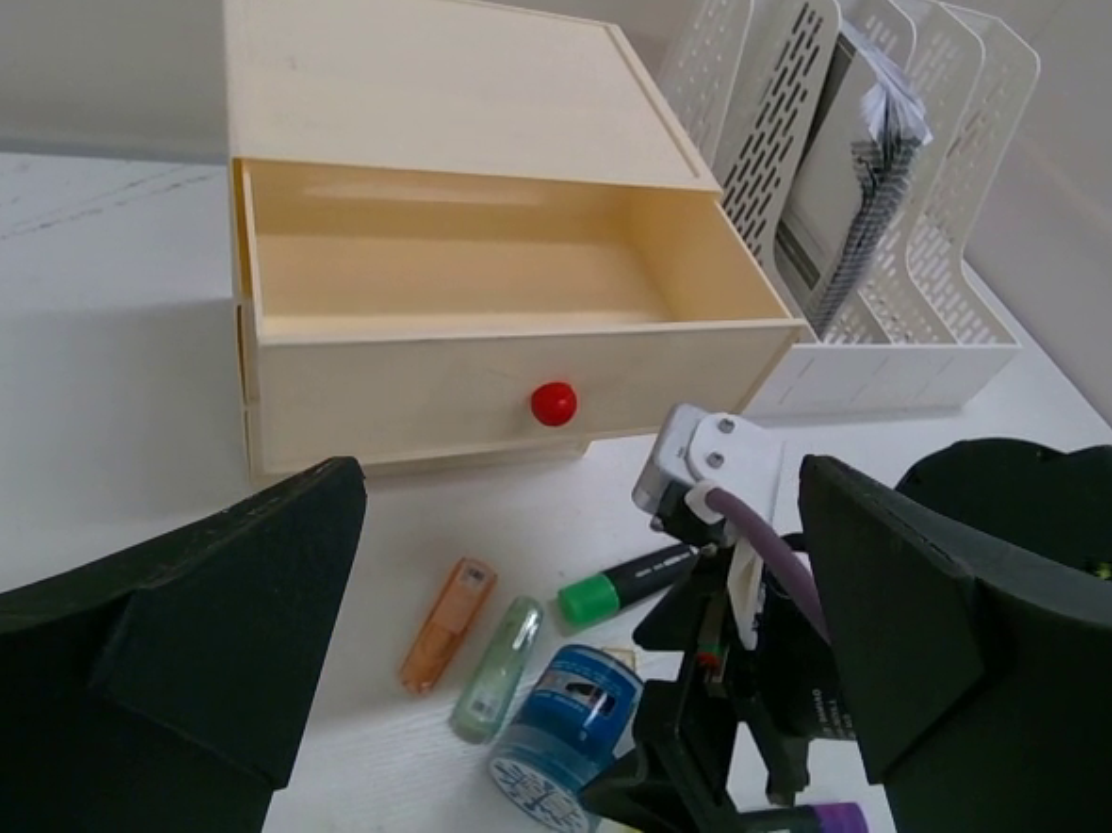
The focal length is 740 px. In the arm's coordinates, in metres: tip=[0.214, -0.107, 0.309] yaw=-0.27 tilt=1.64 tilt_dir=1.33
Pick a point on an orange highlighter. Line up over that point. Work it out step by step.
Orange highlighter: at (468, 588)
Spot straight below the gripper: (406, 824)
Gap right in the picture ≈ 0.014 m
Gap up in the picture ≈ 0.123 m
Picture right, in the arm's axes = (cos(yaw), sin(yaw)) = (cos(-0.27), sin(-0.27)) = (0.964, -0.267)
Picture up, in the arm's axes = (-sin(yaw), cos(yaw)) = (0.267, 0.964)
Move = gap right * picture right + gap up * picture up = 0.014 * (0.964, -0.267) + 0.123 * (0.267, 0.964) = (0.046, 0.115) m
New position = tip + move = (0.214, -0.107) + (0.046, 0.115) = (0.260, 0.008) m
Distance to move = sqrt(0.046^2 + 0.115^2) = 0.124 m
Already lined up (within 0.02 m)? 0.124 >= 0.02, so no
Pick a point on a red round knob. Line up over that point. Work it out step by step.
Red round knob: at (555, 400)
Spot straight below the gripper: (406, 824)
Gap right in the picture ≈ 0.018 m
Gap up in the picture ≈ 0.112 m
Picture right, in the arm's axes = (cos(yaw), sin(yaw)) = (cos(-0.27), sin(-0.27)) = (0.964, -0.267)
Picture up, in the arm's axes = (-sin(yaw), cos(yaw)) = (0.267, 0.964)
Move = gap right * picture right + gap up * picture up = 0.018 * (0.964, -0.267) + 0.112 * (0.267, 0.964) = (0.047, 0.103) m
New position = tip + move = (0.214, -0.107) + (0.047, 0.103) = (0.261, -0.004) m
Distance to move = sqrt(0.047^2 + 0.103^2) = 0.113 m
Already lined up (within 0.02 m)? 0.113 >= 0.02, so no
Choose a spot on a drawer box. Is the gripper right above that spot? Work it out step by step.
Drawer box: at (472, 228)
Spot straight below the gripper: (406, 824)
Gap right in the picture ≈ -0.029 m, after correcting for the viewing angle (in raw pixels, the point is right of the landing spot)
Gap up in the picture ≈ 0.250 m
Picture right, in the arm's axes = (cos(yaw), sin(yaw)) = (cos(-0.27), sin(-0.27)) = (0.964, -0.267)
Picture up, in the arm's axes = (-sin(yaw), cos(yaw)) = (0.267, 0.964)
Move = gap right * picture right + gap up * picture up = -0.029 * (0.964, -0.267) + 0.250 * (0.267, 0.964) = (0.039, 0.249) m
New position = tip + move = (0.214, -0.107) + (0.039, 0.249) = (0.253, 0.142) m
Distance to move = sqrt(0.039^2 + 0.249^2) = 0.252 m
Lined up (within 0.02 m)? 0.252 >= 0.02, so no
